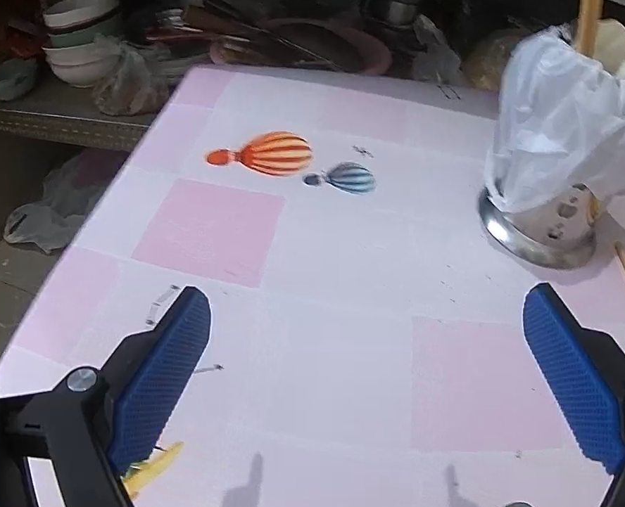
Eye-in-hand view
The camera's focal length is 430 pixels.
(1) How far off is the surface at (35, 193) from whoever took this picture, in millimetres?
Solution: About 953 mm from the camera.
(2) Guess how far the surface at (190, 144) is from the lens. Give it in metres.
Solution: It's 0.383 m away.
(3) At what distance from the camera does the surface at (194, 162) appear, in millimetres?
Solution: It's roughly 367 mm from the lens.
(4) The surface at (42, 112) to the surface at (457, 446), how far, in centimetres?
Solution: About 75.1 cm.
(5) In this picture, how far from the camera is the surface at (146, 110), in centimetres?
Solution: About 61.8 cm from the camera.
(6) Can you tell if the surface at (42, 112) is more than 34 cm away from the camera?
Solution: Yes
